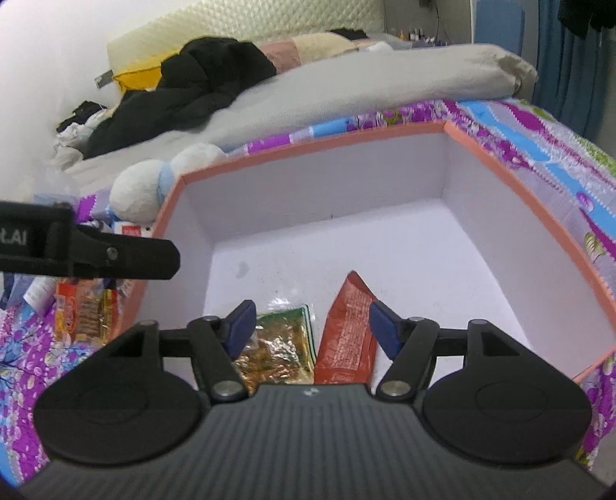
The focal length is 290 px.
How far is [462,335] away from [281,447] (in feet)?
0.217

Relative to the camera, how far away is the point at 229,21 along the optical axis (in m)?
1.308

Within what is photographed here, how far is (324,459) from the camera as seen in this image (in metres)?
0.037

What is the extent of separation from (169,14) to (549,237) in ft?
6.586

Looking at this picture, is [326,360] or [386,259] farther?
[386,259]

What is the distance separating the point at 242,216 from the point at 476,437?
353 millimetres

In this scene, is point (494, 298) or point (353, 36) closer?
point (494, 298)

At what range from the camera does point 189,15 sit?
121.8 centimetres

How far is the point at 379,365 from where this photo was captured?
21.9 cm

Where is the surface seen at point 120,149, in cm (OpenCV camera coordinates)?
(-51.9, -24.1, 62.2)

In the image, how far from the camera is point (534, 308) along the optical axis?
19.6 cm

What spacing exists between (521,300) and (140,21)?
7.147ft

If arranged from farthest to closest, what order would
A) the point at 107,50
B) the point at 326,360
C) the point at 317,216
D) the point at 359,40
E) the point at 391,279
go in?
the point at 107,50
the point at 359,40
the point at 317,216
the point at 391,279
the point at 326,360

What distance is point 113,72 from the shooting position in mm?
1322

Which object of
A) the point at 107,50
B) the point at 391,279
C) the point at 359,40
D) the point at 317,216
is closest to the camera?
the point at 391,279

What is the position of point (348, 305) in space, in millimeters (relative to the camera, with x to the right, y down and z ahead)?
(33, 61, 253)

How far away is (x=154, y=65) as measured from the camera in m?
1.275

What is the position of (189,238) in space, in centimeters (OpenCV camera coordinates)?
(-14.2, 0.0, 31.0)

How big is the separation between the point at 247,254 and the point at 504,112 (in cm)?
68.5

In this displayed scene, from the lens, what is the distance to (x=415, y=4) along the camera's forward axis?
1376mm

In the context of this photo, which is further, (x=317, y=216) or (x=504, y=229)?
(x=317, y=216)

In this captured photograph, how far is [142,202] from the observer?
38.5cm

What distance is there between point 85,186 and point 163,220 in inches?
19.16
